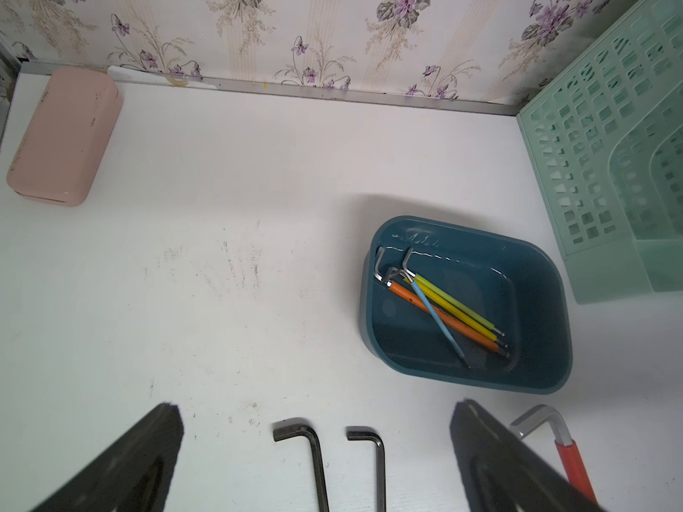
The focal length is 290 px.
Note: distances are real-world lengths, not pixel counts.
Give me the direct distance from point (416, 418) to point (357, 388).
Roughly 0.077 m in a straight line.

What's the length of the vector from point (277, 24) to point (350, 295)?
Estimated: 0.359 m.

How far apart are point (409, 136) and point (364, 344) in real space, point to point?
roughly 0.313 m

Estimate how far from the lens point (357, 388) is.
0.340 m or so.

Estimate the distance from the camera to point (416, 418).
0.348 m.

Tell me how far into the scene point (220, 150) sits, measured from the camera.
Roughly 0.380 m.

How much further from the camera does point (409, 136) appear to be than point (364, 344)?
0.111 m farther.

please estimate depth for point (277, 24)
The depth is 0.382 m.

